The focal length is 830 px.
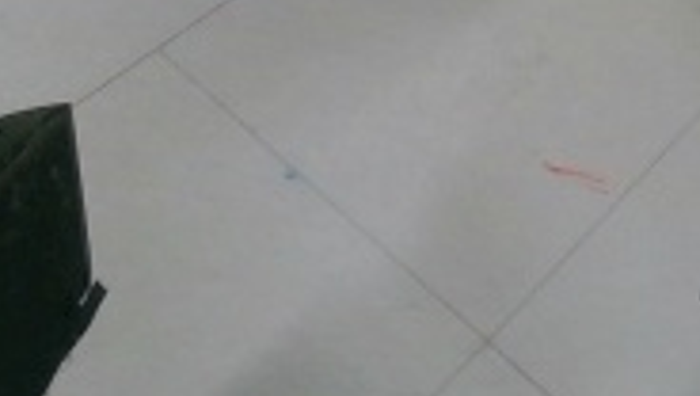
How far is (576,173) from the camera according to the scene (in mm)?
169

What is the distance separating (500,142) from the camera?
17.2 centimetres

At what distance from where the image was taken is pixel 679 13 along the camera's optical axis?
0.19m

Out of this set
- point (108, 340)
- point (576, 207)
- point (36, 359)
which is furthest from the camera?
point (576, 207)

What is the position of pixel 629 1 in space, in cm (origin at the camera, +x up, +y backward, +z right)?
(4.6, -19.5, 6.5)

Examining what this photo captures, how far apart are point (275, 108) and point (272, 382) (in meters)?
0.06

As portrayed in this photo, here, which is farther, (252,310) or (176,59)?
(176,59)

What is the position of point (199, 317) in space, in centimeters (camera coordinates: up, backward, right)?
(-2.2, -14.7, -2.7)

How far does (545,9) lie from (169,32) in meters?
0.09

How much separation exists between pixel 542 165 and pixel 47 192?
10.7cm

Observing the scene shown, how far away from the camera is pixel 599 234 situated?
16.2cm

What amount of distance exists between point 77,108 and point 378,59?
64mm

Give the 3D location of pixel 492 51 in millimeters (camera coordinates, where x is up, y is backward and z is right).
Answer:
(32, -184, 31)

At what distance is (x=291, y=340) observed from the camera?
0.15 metres

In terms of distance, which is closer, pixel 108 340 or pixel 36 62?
pixel 108 340

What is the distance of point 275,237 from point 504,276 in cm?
4.4

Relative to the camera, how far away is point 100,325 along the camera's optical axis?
0.14m

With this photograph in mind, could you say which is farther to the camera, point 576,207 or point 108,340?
point 576,207

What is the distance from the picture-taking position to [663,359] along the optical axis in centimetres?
14.9

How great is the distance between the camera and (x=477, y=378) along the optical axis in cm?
14.5

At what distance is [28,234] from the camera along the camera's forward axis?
86 millimetres

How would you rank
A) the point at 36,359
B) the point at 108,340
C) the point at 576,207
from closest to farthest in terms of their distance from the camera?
the point at 36,359 → the point at 108,340 → the point at 576,207
